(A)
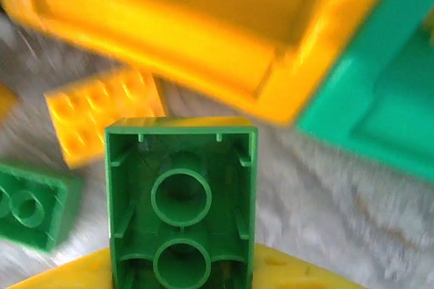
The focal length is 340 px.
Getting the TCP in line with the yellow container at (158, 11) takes 0.7 centimeters left and 6.0 centimeters up.
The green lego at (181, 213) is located 2.6 centimeters from the end effector's fingertips.
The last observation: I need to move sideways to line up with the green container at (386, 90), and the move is 6.3 centimeters right.
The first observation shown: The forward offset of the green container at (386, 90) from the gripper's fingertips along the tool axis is 2.9 centimeters.
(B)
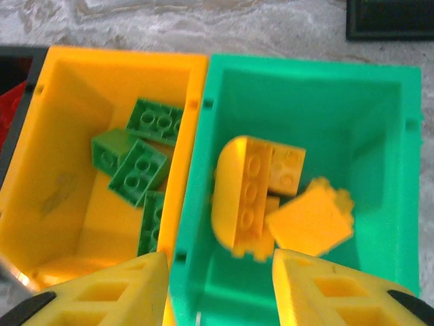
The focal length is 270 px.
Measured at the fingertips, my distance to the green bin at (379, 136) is 13.1 centimeters.
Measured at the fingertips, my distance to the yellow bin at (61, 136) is 16.9 centimeters.
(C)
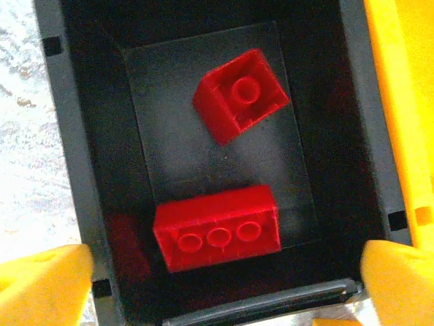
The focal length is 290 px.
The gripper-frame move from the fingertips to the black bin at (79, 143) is 5.3 centimeters left, 2.9 centimeters up and 2.6 centimeters forward.
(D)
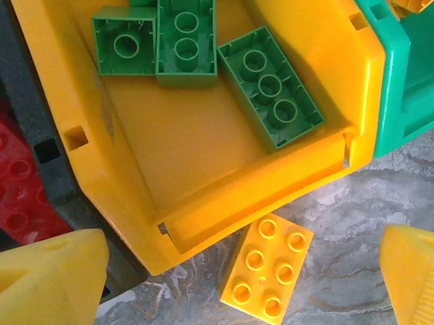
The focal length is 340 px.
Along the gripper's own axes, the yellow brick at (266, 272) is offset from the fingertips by 1.3 centimeters right, 6.6 centimeters down and 4.7 centimeters forward.
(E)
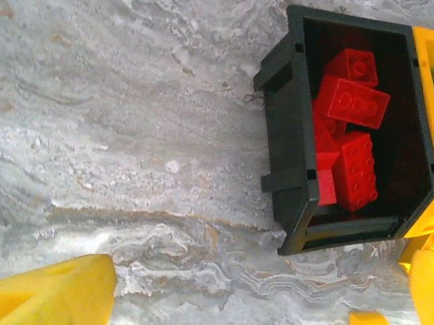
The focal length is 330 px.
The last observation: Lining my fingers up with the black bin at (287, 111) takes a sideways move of 2.1 centimeters right.
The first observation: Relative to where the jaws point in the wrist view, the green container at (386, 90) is 4.0 centimeters up.
